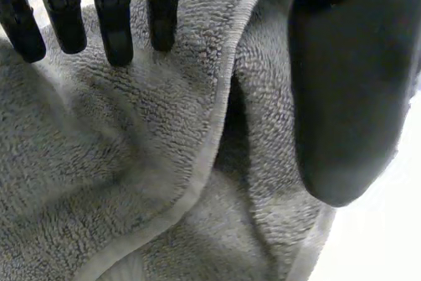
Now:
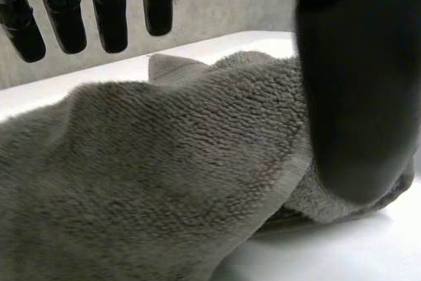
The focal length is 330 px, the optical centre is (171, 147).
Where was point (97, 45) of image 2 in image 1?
hidden
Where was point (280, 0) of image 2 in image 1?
out of view
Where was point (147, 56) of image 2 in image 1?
hidden
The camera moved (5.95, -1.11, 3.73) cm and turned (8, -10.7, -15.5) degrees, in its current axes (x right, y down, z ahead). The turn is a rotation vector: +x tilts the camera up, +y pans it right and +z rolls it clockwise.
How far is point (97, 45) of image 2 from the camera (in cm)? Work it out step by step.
Same point in image 1: hidden, so can't triangulate
Estimated depth ~ 70.5 cm
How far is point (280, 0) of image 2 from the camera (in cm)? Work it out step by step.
Same point in image 1: out of view, so can't triangulate
Estimated depth ~ 98.8 cm
